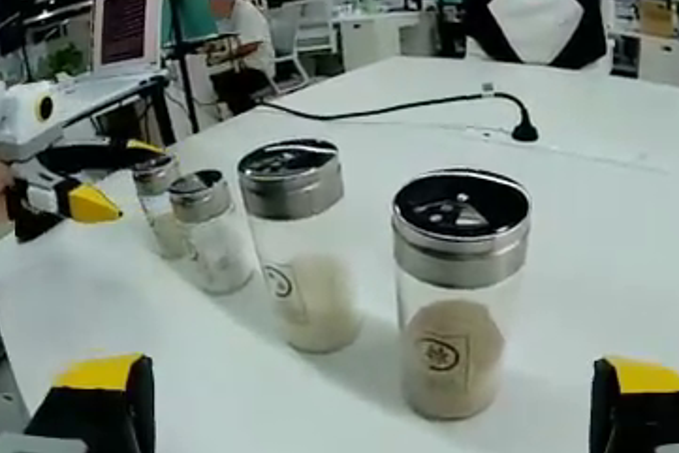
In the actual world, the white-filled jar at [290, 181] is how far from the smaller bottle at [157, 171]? 181 millimetres.
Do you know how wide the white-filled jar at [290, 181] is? 46 millimetres.
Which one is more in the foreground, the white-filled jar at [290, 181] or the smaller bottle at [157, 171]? The white-filled jar.
